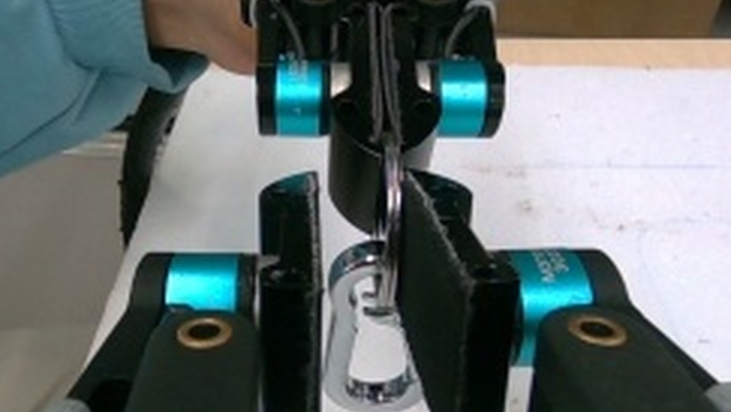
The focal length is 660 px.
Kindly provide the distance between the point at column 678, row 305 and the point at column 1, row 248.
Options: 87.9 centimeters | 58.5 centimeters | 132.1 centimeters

132.1 centimeters

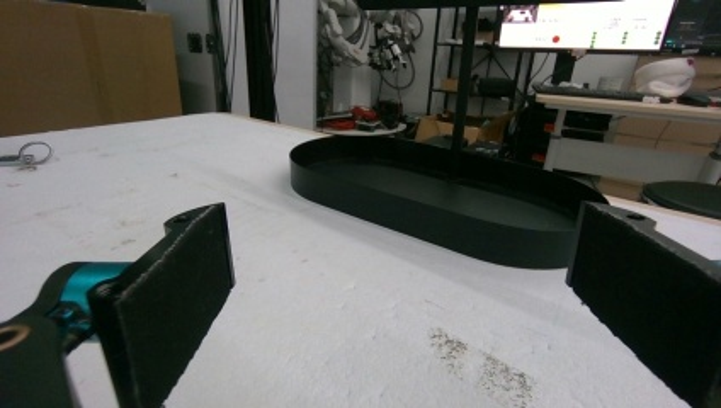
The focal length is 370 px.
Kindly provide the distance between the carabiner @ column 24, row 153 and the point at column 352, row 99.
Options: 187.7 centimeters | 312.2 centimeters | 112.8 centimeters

312.2 centimeters

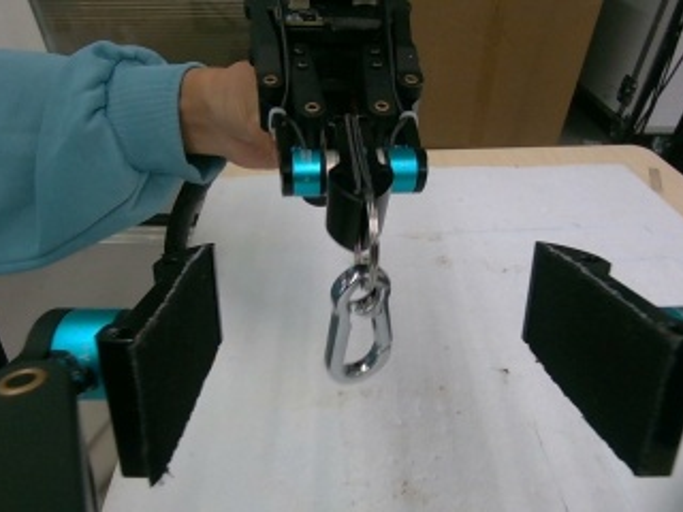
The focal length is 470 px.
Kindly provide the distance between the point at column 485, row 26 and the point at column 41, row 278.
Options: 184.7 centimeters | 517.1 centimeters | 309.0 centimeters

184.7 centimeters

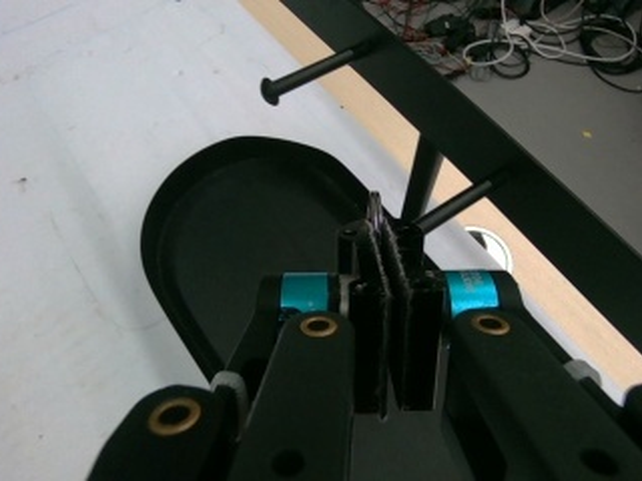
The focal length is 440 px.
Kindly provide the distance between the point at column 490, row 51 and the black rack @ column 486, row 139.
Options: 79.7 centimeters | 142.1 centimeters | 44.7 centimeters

142.1 centimeters

